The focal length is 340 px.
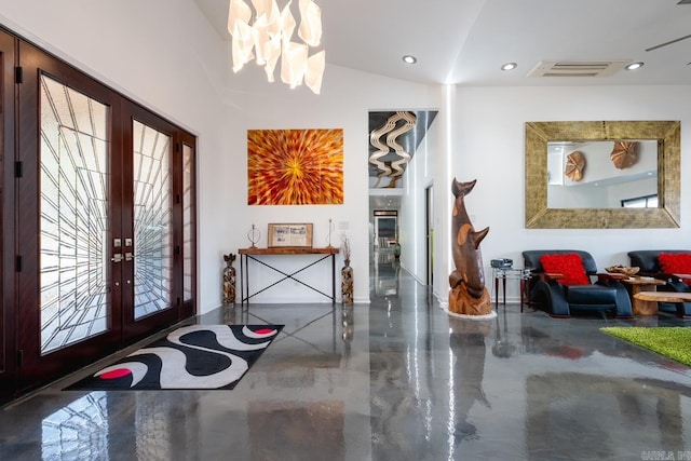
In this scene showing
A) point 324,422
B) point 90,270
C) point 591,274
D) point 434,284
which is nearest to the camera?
point 324,422

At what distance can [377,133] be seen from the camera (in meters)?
6.91

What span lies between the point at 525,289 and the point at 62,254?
568cm

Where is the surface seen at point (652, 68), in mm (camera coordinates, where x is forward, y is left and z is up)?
(4781, -4365, 2301)

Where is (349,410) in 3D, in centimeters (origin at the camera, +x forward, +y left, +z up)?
(221, -2, -118)

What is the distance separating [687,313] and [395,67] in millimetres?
5301

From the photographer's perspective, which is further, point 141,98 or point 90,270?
point 141,98

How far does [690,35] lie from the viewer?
3896 mm

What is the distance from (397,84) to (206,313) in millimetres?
4615

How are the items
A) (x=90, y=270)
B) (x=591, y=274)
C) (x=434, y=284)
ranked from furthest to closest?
(x=434, y=284) > (x=591, y=274) > (x=90, y=270)

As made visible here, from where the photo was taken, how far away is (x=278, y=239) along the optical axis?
550cm

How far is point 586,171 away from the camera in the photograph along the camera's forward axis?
17.6ft

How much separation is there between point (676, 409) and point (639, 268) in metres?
3.65

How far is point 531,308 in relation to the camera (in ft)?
16.6

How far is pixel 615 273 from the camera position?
4.83m

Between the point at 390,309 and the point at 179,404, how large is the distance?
3367mm

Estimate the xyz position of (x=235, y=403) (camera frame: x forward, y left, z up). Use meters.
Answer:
(2.31, 0.75, -1.19)

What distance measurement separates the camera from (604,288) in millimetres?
4418

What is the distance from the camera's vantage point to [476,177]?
17.8 feet

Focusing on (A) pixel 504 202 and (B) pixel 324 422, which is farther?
(A) pixel 504 202

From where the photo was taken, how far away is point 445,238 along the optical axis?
5242 mm

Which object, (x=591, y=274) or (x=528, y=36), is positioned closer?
(x=528, y=36)

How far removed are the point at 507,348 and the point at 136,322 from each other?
387 centimetres
